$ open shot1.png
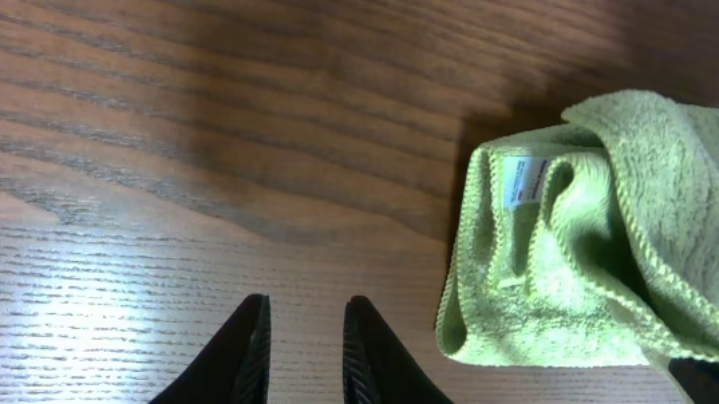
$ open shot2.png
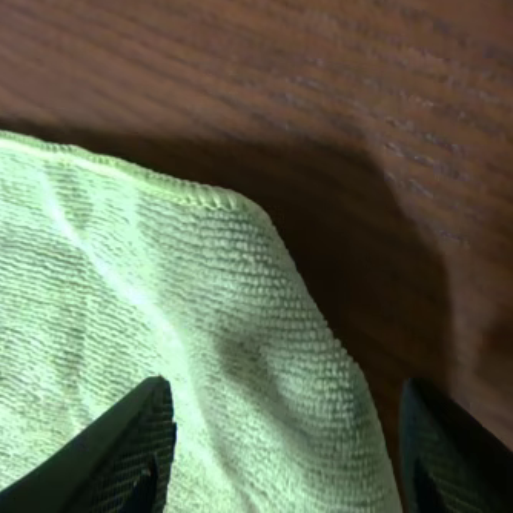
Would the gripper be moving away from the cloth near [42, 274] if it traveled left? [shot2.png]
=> nope
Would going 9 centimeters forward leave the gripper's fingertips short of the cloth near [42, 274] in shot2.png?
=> nope
